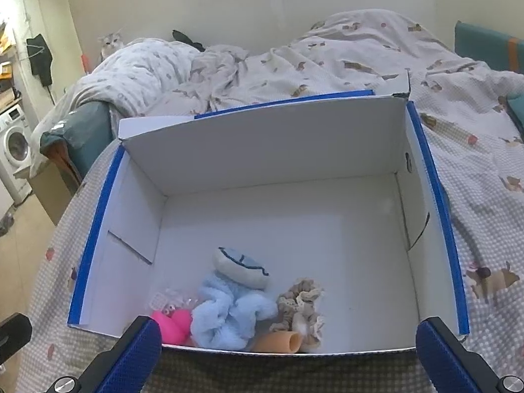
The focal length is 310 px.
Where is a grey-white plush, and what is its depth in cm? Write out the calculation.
Pixel: (241, 269)
Endpoints: (214, 255), (268, 284)
Size in pixels = √((268 - 214)² + (284 - 255)²) = 61 px
True size ≈ 6.4 cm
Distance from the camera = focal length × true size / size in pixels = 310 × 6.4 / 61 = 32.5 cm
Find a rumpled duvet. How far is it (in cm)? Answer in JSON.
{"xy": [294, 57], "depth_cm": 106.5}
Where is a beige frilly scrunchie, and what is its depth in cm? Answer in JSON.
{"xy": [301, 306], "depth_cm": 28.8}
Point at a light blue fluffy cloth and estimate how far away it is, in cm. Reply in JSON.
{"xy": [229, 311], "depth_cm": 27.7}
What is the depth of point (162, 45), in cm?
100.0
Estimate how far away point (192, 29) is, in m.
1.336
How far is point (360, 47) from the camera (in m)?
1.039
